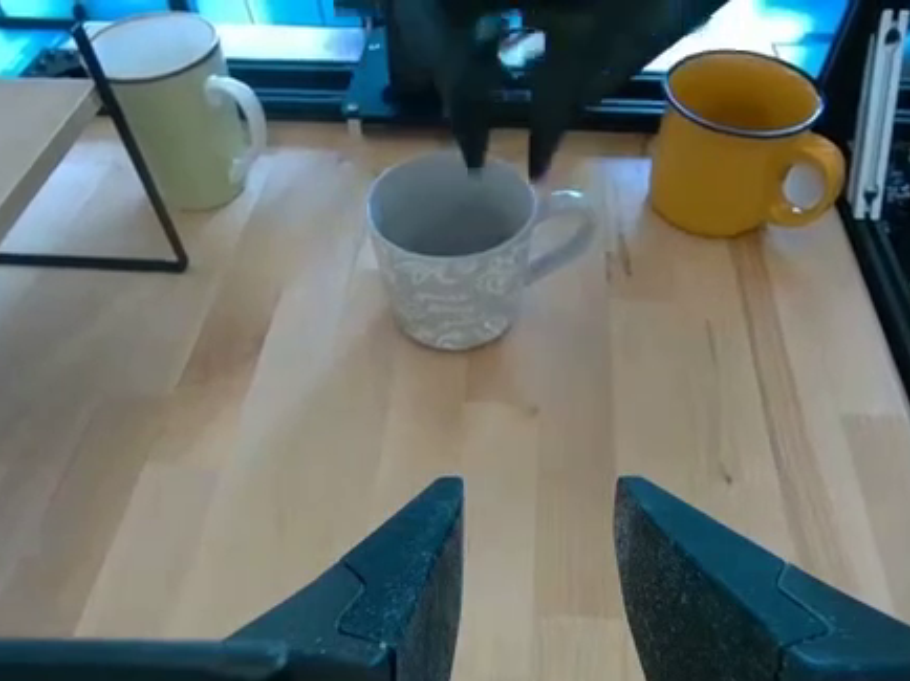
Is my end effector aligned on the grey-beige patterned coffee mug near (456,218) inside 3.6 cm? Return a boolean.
True
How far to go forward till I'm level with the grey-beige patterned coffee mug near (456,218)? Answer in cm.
About 37.8 cm.
